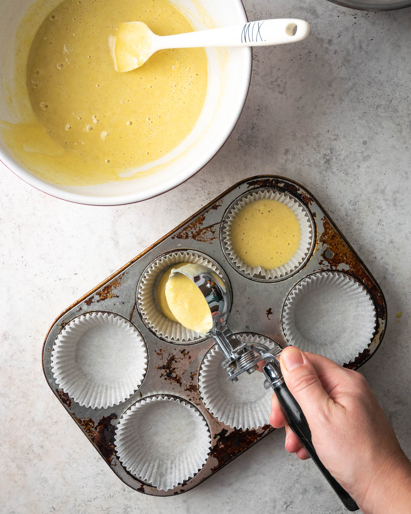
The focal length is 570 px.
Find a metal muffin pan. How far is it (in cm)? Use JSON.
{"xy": [191, 355], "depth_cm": 46.7}
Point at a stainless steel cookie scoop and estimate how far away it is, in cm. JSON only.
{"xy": [250, 363], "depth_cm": 40.3}
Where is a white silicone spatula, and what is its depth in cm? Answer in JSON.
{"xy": [243, 35], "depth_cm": 37.2}
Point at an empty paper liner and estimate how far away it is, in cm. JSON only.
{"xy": [98, 359], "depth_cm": 48.2}
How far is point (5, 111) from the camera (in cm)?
41.6
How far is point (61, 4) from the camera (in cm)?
43.1
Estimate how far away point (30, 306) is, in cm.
50.2
